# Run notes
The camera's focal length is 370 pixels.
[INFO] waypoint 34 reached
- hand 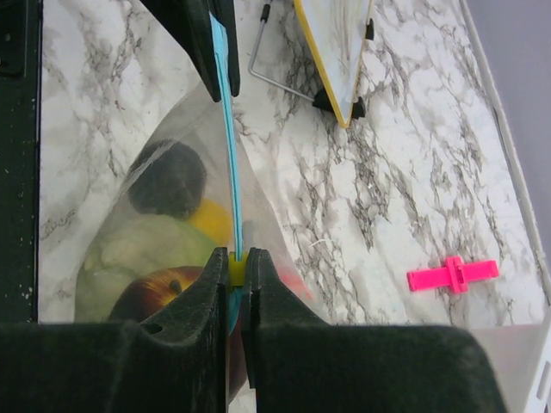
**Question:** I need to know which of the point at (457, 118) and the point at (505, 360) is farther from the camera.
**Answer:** point at (457, 118)

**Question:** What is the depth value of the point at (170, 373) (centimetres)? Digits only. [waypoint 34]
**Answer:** 4.5

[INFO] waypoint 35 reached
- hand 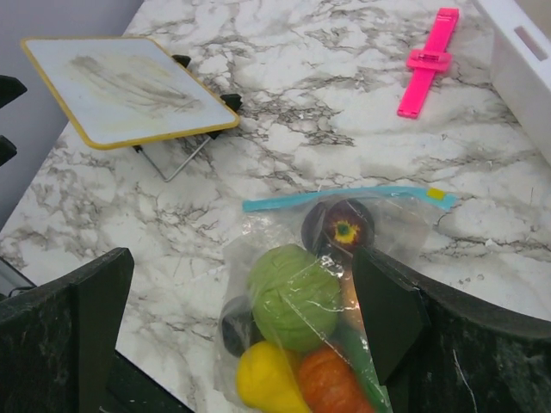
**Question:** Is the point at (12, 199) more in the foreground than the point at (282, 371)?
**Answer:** No.

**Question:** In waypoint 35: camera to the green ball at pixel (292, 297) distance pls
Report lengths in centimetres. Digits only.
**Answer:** 33.2

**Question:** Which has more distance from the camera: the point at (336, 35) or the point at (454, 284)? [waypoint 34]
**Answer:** point at (454, 284)

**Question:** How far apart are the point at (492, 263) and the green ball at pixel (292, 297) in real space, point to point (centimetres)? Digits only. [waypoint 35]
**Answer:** 21.0

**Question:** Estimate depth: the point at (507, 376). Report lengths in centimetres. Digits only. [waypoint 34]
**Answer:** 38.5

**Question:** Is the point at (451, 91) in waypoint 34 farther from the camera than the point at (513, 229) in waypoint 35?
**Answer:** Yes.

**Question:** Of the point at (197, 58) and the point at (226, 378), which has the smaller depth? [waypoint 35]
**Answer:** point at (226, 378)

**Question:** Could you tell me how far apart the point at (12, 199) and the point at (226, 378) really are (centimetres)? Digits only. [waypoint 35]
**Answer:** 56.8

